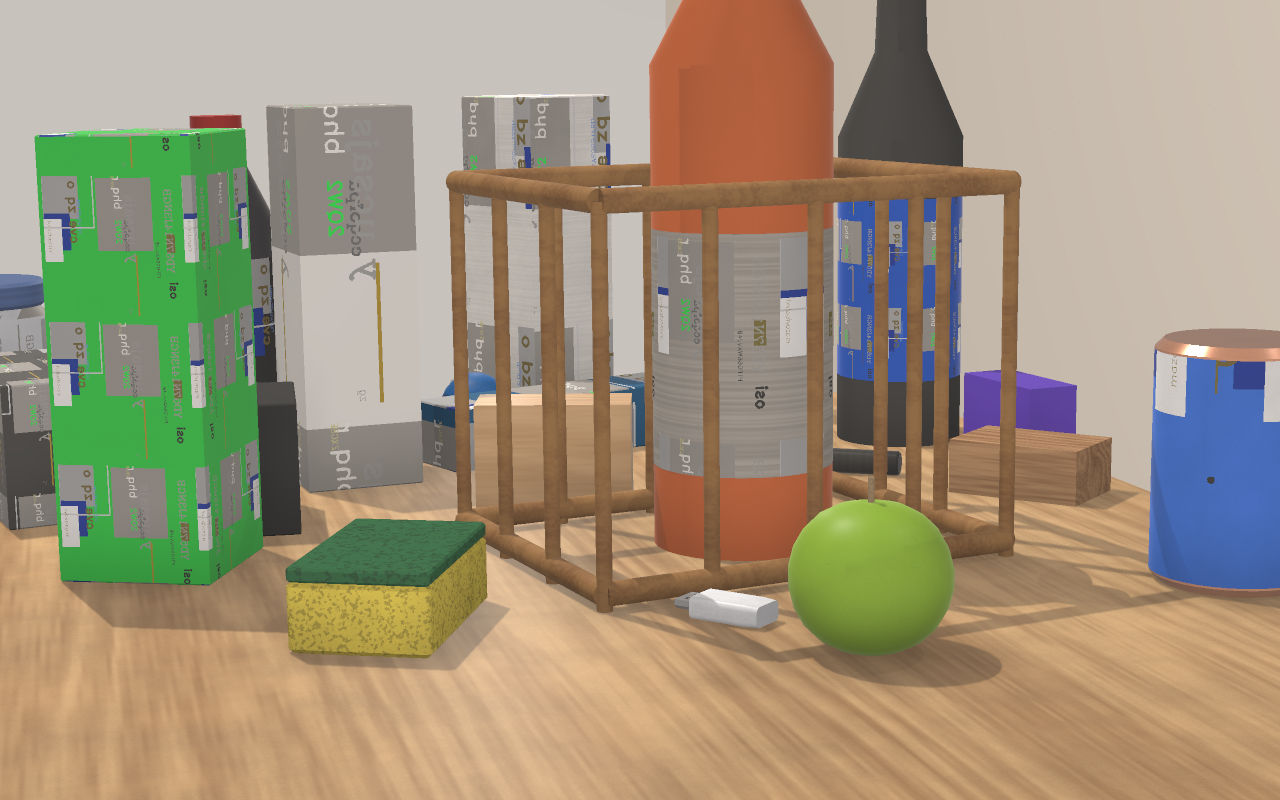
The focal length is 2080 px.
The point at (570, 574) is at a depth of 923 millimeters.
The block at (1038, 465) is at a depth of 1104 millimeters.
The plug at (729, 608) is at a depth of 874 millimeters.
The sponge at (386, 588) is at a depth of 831 millimeters.
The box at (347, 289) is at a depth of 1144 millimeters.
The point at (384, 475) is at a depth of 1168 millimeters.
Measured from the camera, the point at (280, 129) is 1153 millimeters away.
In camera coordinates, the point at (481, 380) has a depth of 1289 millimeters.
